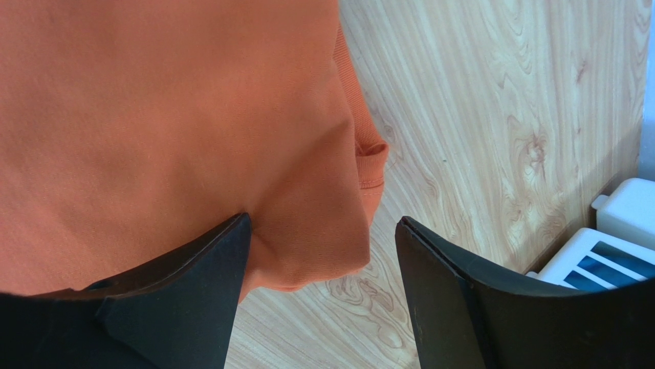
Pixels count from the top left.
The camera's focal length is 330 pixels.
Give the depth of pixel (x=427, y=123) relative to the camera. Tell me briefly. The camera is separated from pixel (x=427, y=123) by 208 mm.
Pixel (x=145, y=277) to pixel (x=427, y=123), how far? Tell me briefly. The 3D distance between pixel (x=145, y=277) and pixel (x=427, y=123) comes to 179 mm.
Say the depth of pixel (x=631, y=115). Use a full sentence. From where the picture was taken, pixel (x=631, y=115) is about 327 mm away.
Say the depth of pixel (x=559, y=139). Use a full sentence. The distance from the camera to pixel (x=559, y=139) comes out to 284 mm.
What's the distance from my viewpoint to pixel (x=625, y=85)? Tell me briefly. Measured from the camera, pixel (x=625, y=85) is 300 mm away.
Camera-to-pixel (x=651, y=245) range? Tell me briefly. The depth of pixel (x=651, y=245) is 303 mm.
